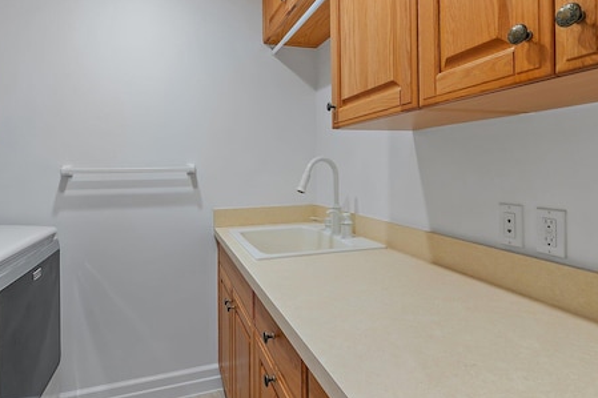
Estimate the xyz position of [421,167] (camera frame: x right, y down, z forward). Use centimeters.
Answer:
(45, -12, 138)

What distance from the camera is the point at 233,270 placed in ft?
5.16

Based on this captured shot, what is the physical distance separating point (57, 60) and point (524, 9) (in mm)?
1921

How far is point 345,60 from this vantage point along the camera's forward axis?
1173 mm

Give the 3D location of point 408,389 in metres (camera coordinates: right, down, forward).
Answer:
(0.16, 0.28, 0.57)

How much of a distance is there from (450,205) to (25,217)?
72.9 inches

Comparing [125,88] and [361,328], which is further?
[125,88]

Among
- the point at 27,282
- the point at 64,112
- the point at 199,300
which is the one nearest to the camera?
the point at 27,282

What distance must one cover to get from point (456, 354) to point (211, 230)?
1.55 meters

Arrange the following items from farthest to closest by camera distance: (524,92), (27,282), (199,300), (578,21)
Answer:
(199,300)
(27,282)
(524,92)
(578,21)

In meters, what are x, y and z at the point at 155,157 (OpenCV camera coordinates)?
(-0.76, -0.22, 1.89)

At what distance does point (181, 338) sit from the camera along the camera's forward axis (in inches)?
78.9

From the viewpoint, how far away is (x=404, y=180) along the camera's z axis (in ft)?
4.81

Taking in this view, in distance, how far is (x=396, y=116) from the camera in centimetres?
102

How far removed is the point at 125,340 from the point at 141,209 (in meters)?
0.68

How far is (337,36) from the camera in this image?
1209 mm

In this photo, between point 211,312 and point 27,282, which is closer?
point 27,282

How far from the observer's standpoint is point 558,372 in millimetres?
629

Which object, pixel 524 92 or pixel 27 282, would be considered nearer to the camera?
pixel 524 92

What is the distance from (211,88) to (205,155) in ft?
1.22

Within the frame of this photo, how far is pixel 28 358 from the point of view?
1320mm

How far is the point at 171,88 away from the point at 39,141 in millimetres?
680

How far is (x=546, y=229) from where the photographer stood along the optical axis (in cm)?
95
